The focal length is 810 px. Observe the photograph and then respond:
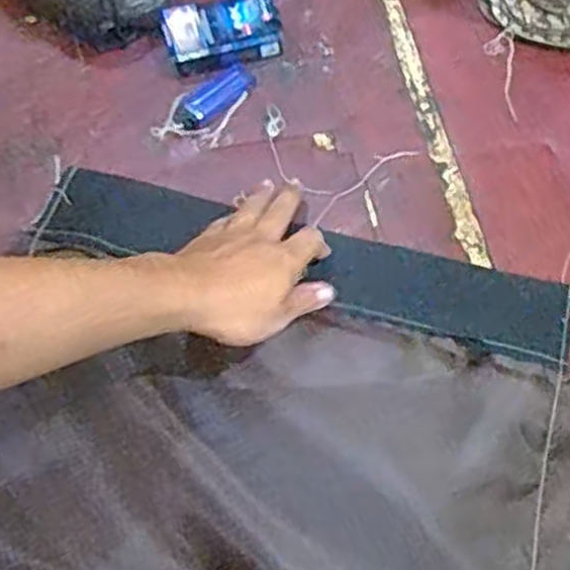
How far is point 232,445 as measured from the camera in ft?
1.842

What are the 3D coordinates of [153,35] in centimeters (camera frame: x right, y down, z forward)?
(-11.3, -21.6, 72.5)

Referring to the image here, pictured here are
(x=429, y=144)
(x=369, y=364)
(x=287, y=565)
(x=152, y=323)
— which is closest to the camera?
(x=152, y=323)

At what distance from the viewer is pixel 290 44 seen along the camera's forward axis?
2.353ft

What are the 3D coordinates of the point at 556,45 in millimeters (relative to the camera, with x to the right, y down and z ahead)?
(242, -213, 709)

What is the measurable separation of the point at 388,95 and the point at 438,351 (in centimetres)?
24.2

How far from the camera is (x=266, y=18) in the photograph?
2.350ft

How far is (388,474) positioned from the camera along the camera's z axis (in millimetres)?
557

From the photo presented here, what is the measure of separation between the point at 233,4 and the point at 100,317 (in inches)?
14.95

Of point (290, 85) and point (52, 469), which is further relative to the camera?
point (290, 85)

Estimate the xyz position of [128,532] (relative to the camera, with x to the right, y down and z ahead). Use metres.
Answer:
(-0.104, 0.166, 0.552)

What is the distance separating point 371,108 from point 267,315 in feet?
0.808

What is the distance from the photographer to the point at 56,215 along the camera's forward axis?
66.3cm

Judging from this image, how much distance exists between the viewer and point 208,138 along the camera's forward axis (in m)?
0.687

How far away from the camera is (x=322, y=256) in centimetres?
60.6

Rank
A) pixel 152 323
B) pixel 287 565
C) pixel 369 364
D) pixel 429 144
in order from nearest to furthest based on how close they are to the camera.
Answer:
pixel 152 323
pixel 287 565
pixel 369 364
pixel 429 144

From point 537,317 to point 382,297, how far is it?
11.6 centimetres

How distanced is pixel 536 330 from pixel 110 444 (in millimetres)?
314

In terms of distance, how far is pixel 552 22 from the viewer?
70.6cm

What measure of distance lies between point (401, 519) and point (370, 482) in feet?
0.108

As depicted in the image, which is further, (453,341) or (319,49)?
(319,49)

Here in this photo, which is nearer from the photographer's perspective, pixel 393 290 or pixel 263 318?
pixel 263 318

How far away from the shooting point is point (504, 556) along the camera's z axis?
1.702 ft
